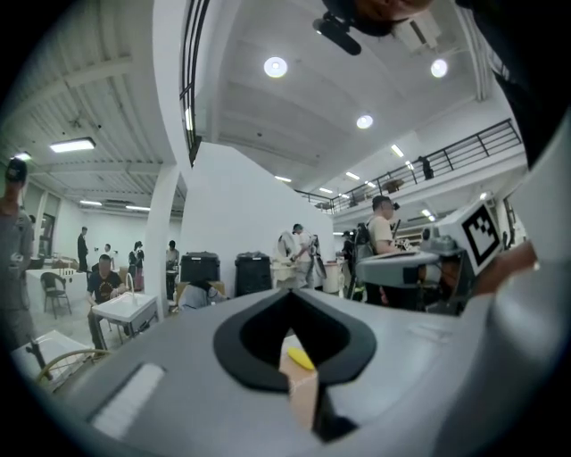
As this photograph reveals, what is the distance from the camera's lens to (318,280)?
3269 millimetres

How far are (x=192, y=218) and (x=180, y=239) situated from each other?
1.519 feet

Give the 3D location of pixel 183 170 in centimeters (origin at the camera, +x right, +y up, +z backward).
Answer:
(-172.6, 86.0, -187.5)

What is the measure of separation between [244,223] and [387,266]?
2.820 meters

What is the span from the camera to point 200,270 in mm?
1605

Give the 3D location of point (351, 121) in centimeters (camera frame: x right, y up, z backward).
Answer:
(259.9, 392.2, -422.5)

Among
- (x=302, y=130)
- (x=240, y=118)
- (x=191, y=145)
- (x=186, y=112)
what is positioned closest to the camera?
(x=186, y=112)

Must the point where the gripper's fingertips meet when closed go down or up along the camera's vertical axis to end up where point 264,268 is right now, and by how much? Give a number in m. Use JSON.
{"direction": "down", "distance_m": 0.690}

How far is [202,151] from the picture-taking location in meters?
2.630

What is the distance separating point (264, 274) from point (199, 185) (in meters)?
2.215

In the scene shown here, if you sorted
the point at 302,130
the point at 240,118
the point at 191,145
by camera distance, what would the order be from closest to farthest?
1. the point at 191,145
2. the point at 240,118
3. the point at 302,130

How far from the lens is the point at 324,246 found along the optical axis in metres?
3.707

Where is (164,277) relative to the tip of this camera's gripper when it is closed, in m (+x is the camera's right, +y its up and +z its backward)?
(-1.614, -0.692, -1.241)

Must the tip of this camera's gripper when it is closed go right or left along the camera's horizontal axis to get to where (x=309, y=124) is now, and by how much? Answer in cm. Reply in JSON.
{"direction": "right", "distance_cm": 95.7}

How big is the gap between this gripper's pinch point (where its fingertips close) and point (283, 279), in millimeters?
2579

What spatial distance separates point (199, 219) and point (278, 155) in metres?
5.365

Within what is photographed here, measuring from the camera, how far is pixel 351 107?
3.607 metres

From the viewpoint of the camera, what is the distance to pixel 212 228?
2.441m

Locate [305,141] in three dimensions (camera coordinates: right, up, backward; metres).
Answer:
(0.933, 3.624, -5.495)

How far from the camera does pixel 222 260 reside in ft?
7.873

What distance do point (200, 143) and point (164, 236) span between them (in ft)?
8.069

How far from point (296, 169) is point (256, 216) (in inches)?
214.38

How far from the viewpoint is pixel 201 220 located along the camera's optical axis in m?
2.363

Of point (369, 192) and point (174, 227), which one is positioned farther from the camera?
point (369, 192)

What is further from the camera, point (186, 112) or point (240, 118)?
point (240, 118)

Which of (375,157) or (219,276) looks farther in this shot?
(375,157)

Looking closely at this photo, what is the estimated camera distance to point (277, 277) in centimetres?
244.1
